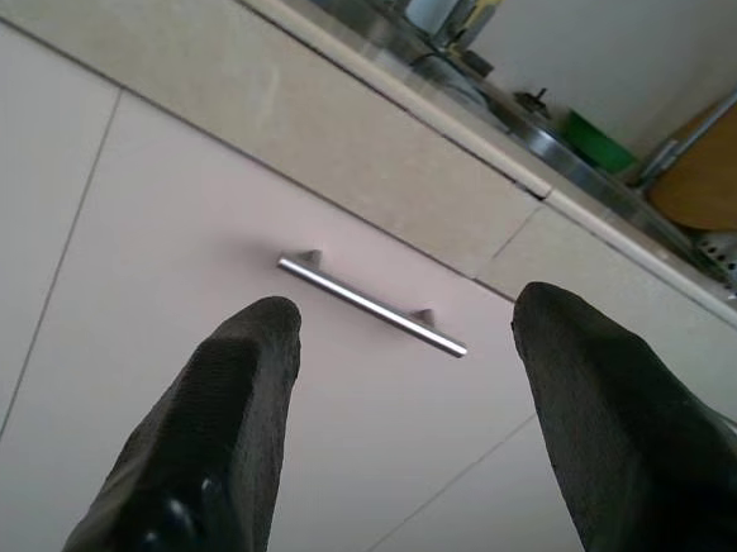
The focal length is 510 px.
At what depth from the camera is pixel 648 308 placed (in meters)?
0.339

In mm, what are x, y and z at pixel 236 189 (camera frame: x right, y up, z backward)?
(-75, 49, -289)

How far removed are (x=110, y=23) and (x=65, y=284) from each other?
17.3 centimetres

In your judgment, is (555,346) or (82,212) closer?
(555,346)

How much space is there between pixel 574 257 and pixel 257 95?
0.206 m

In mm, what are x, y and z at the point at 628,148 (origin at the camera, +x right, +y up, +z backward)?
(436, 213, -863)

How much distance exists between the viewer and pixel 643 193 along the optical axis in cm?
88.4

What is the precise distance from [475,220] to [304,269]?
0.340 feet

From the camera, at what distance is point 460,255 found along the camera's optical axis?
31.3cm

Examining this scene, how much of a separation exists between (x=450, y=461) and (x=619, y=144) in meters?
0.658

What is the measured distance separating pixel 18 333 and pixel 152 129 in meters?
0.194

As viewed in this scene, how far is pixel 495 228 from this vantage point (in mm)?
302

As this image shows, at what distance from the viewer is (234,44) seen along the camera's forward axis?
0.238m

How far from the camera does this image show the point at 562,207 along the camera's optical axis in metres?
0.295

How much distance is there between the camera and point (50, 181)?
11.36 inches

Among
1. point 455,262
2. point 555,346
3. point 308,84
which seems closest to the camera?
point 555,346

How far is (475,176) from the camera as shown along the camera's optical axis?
281mm

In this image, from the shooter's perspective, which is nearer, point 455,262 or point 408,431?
point 455,262

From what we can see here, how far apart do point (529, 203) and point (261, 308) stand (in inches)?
9.11

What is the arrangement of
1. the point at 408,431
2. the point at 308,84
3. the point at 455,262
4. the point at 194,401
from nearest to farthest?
1. the point at 194,401
2. the point at 308,84
3. the point at 455,262
4. the point at 408,431

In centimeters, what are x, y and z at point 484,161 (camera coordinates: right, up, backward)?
(6.2, 6.1, -27.6)

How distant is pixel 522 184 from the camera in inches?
11.21
